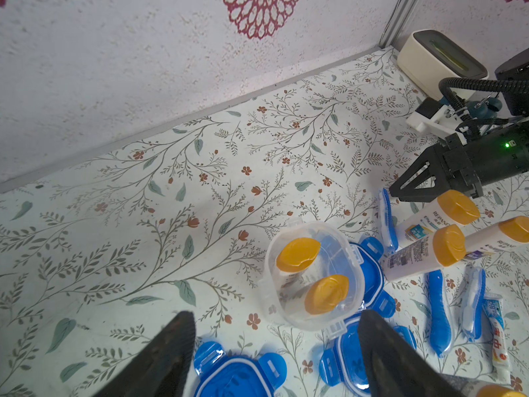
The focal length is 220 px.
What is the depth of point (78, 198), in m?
0.310
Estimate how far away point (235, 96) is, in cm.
45.8
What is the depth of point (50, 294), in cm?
25.3
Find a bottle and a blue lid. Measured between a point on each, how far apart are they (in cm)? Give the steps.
Bottle: at (514, 232), depth ≈ 26.5 cm
Blue lid: at (237, 375), depth ≈ 24.4 cm
Gap in the image plane ≈ 35.8 cm
Depth gap = 26.5 - 24.4 = 2.1 cm
Total distance = √(gap in the image plane² + depth gap²) = √(35.8² + 2.1²) = 35.9 cm
